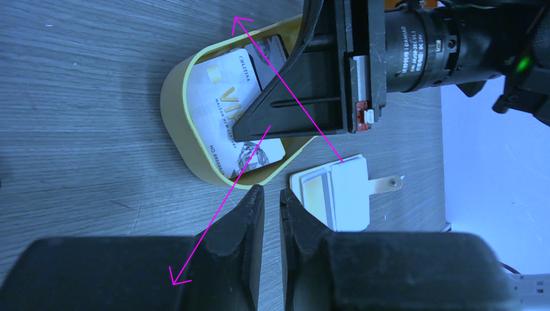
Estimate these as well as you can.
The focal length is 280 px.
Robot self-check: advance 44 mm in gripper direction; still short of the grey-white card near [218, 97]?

Yes.

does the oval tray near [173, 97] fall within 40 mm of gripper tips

No.

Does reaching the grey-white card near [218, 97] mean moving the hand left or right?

Left.

